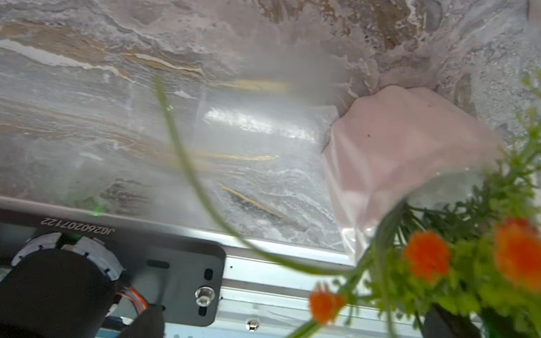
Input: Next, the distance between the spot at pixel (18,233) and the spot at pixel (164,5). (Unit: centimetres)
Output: about 16.9cm
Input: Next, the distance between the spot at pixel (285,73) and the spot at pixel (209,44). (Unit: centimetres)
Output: about 4.4cm
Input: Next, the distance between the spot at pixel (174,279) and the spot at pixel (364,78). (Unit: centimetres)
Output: about 18.0cm
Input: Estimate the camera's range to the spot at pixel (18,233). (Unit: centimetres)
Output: about 22.2cm
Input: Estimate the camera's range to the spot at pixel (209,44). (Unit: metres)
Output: about 0.170m
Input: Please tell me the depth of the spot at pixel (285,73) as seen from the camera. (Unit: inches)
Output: about 6.9in
